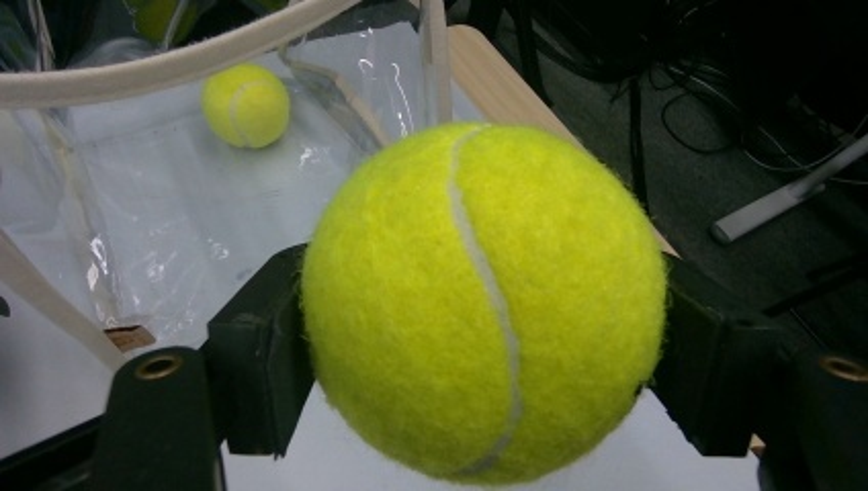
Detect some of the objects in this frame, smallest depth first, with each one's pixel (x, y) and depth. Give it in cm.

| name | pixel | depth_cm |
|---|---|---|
| clear plastic bag | [136, 211] | 33.8 |
| grey metal leg | [750, 217] | 127.3 |
| black cable | [637, 152] | 137.9 |
| black cable | [592, 70] | 152.8 |

